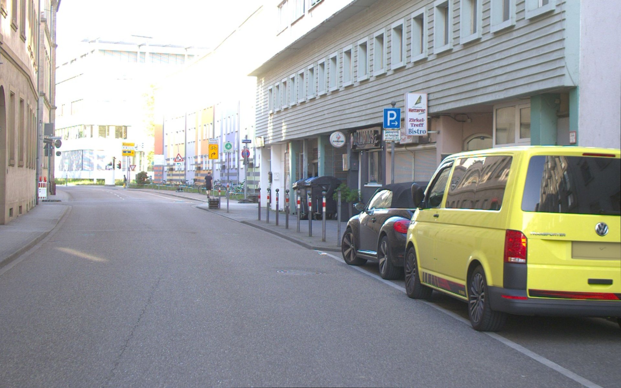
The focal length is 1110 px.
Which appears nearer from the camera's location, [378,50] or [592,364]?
[592,364]

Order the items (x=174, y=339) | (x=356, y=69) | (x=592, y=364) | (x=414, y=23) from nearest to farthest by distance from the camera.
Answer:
(x=592, y=364)
(x=174, y=339)
(x=414, y=23)
(x=356, y=69)

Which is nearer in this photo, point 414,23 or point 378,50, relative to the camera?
point 414,23

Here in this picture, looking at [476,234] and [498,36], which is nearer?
[476,234]

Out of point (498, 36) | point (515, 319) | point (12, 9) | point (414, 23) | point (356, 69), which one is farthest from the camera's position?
point (356, 69)

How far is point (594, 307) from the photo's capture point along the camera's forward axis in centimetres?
1039

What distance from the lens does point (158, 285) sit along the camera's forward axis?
49.4 ft

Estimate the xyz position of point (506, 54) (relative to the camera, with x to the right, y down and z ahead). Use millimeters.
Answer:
(3812, -2593, 21324)

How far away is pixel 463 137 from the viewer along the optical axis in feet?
84.4

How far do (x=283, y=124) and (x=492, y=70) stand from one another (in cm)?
2665

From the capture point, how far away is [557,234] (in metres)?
10.5

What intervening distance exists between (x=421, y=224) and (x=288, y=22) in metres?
36.0

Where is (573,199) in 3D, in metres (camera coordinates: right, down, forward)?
(2.50, 0.09, 10.45)

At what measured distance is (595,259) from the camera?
413 inches

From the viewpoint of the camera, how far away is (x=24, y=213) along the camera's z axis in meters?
34.7

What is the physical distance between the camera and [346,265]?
19.2 metres

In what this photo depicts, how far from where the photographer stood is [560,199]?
10489 millimetres

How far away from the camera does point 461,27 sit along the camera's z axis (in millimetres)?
24060

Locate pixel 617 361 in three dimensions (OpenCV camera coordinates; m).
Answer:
(2.73, 1.51, 9.79)

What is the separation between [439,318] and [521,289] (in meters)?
2.08

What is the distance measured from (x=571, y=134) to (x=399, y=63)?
10.1 meters

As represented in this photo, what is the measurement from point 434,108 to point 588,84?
7.91m

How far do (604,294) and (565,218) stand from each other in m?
0.81
